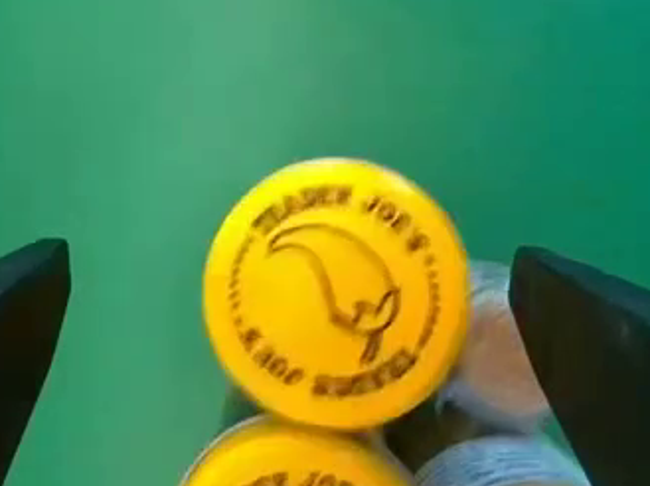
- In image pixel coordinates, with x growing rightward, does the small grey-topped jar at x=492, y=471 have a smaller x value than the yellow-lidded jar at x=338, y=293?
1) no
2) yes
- 1) no
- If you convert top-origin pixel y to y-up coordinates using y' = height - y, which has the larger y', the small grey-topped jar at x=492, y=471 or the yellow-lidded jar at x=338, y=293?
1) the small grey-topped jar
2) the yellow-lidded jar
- 2) the yellow-lidded jar
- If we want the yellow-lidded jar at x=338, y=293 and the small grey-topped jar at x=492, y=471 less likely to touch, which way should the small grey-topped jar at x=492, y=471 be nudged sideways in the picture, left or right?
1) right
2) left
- 1) right
